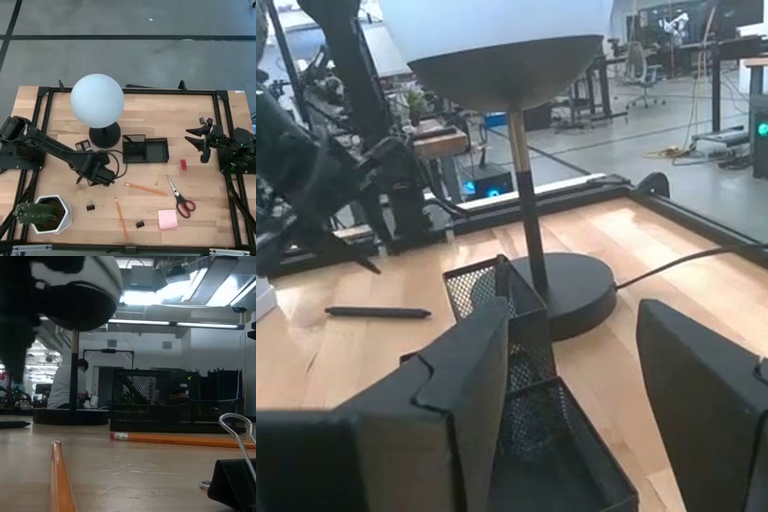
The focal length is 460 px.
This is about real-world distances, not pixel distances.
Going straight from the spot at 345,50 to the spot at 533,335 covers 480 millimetres.
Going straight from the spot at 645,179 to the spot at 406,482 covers 810 millimetres.
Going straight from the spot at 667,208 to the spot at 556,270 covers 265 millimetres.
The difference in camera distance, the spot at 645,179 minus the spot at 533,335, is 507 millimetres.
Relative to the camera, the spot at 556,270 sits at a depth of 525 millimetres.
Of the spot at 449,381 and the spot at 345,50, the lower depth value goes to the spot at 449,381.
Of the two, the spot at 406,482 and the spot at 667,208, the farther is the spot at 667,208.
